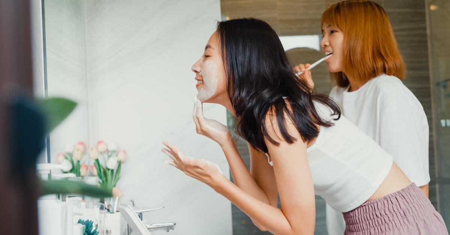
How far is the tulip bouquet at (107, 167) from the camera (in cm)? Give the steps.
Opposite edges: (104, 141), (104, 187)
Real span ≈ 17.1 cm
Apparent span = 187 − 141 = 46 px
Focal length ≈ 400 px
Distance = focal length × real span / apparent span = 400 × 17.1 / 46 = 148.7 cm
